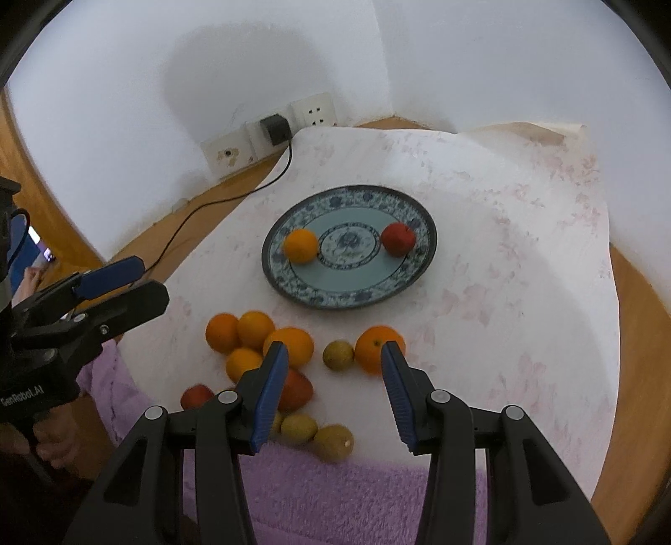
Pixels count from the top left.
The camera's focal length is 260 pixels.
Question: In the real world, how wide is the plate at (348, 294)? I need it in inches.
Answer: 6.9

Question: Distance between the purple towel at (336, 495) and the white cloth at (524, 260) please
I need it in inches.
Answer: 10.4

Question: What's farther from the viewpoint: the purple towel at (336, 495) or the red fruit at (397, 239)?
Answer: red fruit

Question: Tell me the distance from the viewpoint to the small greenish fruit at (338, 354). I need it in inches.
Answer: 6.9

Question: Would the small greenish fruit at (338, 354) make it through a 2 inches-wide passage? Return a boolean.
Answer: True

